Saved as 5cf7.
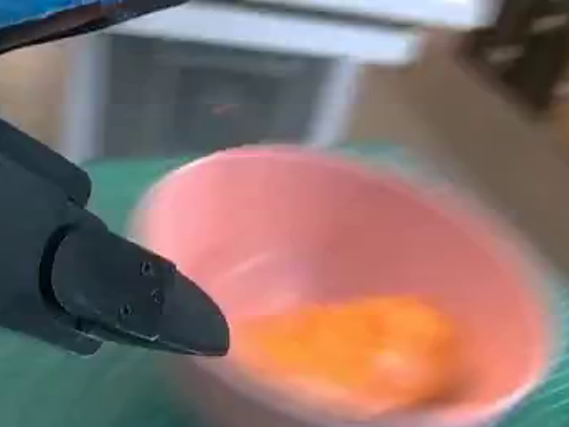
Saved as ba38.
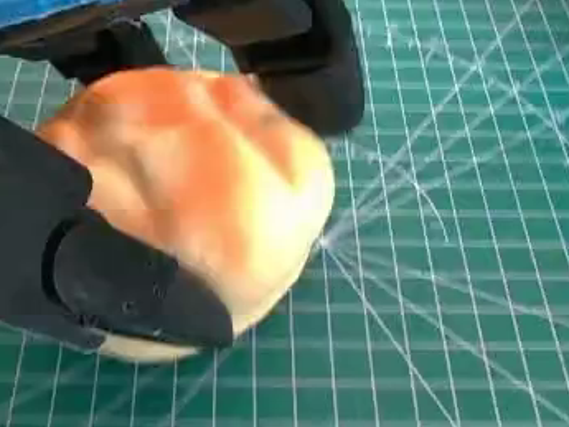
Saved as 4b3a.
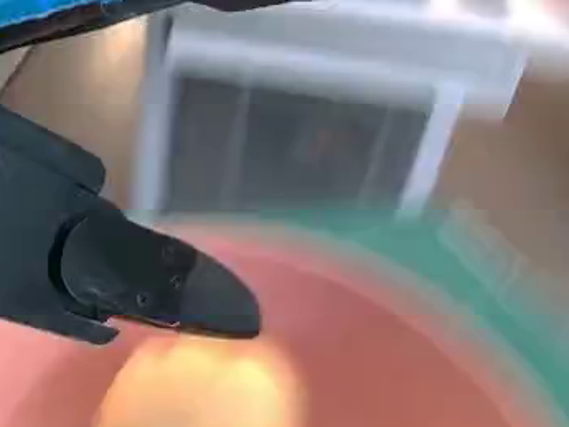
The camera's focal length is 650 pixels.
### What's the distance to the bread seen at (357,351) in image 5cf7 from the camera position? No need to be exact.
31 centimeters

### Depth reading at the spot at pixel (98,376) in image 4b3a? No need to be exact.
23 centimeters

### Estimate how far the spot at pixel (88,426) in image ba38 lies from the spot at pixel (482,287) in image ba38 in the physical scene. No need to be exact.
11 centimeters

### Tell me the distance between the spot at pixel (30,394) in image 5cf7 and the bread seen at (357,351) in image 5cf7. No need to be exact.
16 centimeters

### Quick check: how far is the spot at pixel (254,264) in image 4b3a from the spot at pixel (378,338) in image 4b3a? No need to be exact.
5 centimeters

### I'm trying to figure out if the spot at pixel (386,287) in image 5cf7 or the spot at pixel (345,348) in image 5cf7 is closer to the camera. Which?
the spot at pixel (345,348) in image 5cf7

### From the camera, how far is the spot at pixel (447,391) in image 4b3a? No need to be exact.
22 centimeters

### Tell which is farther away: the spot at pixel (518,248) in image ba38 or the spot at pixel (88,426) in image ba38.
the spot at pixel (518,248) in image ba38

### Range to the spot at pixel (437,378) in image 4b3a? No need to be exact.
23 centimeters

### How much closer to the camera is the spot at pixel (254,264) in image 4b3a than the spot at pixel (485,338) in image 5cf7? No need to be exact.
7 centimeters

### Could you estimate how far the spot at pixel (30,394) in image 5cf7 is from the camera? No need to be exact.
32 centimeters

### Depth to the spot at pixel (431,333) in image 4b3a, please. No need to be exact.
23 centimeters

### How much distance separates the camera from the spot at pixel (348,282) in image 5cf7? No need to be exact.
37 centimeters

